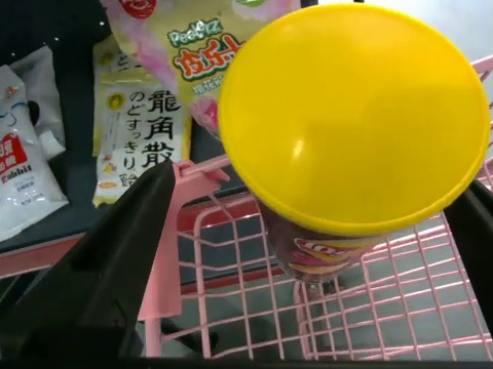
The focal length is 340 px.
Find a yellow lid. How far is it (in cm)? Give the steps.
Position in the image: (351, 113)
Opposite edges: (219, 119), (490, 119)
Size in the image = 490 - 219 = 271 px
Physical size ≈ 6.5 cm
Depth = focal length · physical size / size in the image = 340 · 6.5 / 271 = 8.2 cm
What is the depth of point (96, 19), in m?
0.48
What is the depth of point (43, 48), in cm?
50.0
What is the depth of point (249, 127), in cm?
8.4
